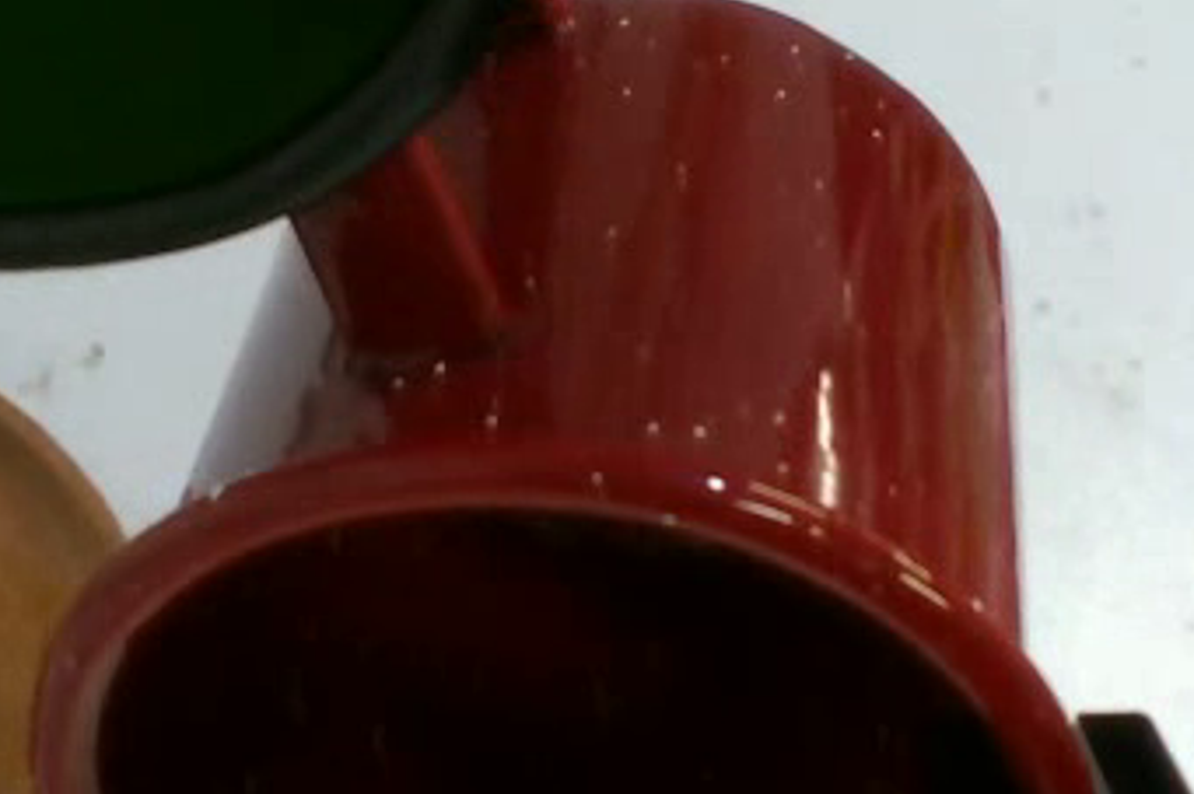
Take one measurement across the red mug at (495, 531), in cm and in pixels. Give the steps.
Real span ≈ 8.9 cm
Opposite edges: (42, 688), (1005, 356)
Span in pixels = √((1005 - 42)² + (688 - 356)²) = 1019 px
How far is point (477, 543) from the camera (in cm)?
23.0
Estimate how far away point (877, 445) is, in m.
0.162
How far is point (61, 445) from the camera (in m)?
0.370
